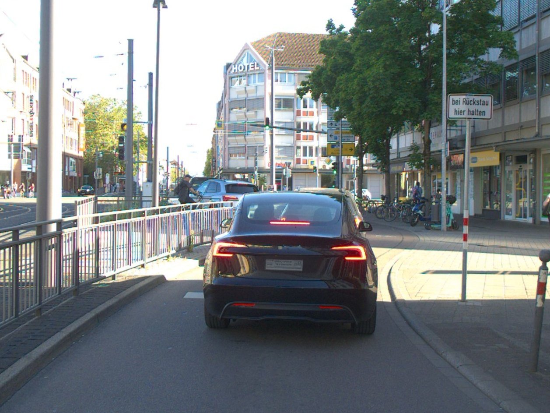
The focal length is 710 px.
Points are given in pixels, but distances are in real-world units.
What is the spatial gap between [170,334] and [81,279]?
2.06 m

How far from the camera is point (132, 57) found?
83.9 feet

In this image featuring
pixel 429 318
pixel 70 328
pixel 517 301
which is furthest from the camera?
pixel 517 301

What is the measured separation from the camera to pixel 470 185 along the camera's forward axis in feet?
127

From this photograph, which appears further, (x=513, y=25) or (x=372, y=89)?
(x=513, y=25)

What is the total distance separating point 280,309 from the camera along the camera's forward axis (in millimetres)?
6792

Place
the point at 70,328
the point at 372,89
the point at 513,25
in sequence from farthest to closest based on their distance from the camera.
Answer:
the point at 513,25 → the point at 372,89 → the point at 70,328

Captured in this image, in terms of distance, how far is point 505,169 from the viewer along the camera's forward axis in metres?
33.3

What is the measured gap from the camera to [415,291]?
1051 cm

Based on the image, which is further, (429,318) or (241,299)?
(429,318)

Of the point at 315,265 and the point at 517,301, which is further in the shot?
the point at 517,301

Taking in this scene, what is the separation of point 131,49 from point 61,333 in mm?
20308

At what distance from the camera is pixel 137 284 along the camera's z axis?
977 centimetres

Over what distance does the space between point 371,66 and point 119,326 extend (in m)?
24.8

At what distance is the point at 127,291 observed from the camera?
30.1 feet

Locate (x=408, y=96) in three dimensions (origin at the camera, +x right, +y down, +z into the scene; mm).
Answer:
(5307, -4163, 28146)

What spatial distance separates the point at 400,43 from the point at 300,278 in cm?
2226

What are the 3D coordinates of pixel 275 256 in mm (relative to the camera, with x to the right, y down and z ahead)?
(4, 462, 6855)

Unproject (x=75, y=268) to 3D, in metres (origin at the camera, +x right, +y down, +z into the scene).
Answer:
(-2.46, 0.73, 8.64)

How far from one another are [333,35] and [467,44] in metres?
17.1

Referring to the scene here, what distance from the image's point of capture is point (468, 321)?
318 inches

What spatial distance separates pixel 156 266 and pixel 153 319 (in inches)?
149

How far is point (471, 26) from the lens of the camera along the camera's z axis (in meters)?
28.1
